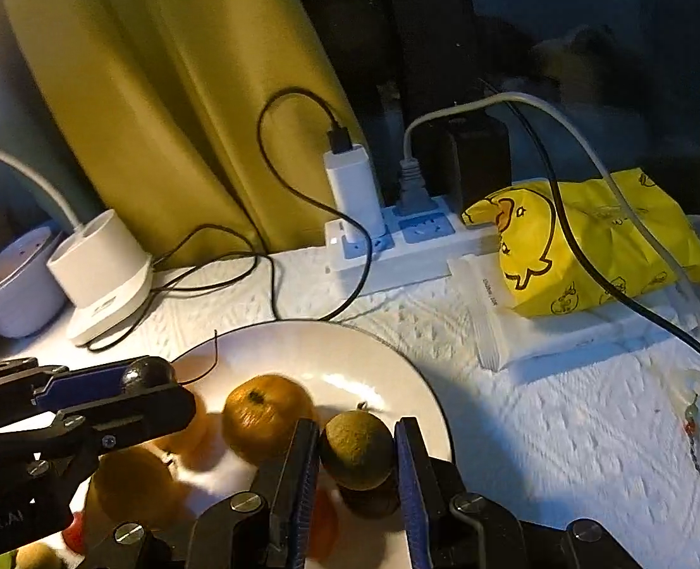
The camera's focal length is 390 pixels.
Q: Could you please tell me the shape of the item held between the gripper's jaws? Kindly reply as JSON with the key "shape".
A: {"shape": "round"}
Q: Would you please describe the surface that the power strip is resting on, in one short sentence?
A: It is resting on a white, textured cloth.
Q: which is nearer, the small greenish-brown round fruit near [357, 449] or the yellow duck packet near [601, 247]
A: small greenish-brown round fruit
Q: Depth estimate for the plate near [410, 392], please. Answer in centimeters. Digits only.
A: 15.9
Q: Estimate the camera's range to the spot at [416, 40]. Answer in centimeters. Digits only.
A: 25.8
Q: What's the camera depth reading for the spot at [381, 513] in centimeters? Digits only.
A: 12.9
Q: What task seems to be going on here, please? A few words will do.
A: Picking up or placing fruit
